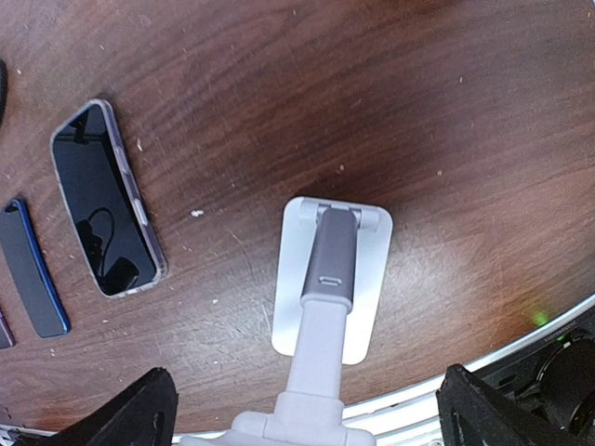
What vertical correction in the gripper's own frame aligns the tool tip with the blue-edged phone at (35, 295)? down by 3.1 in
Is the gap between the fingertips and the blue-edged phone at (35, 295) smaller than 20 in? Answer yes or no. yes
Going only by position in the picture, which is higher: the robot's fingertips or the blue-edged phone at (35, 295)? the blue-edged phone at (35, 295)
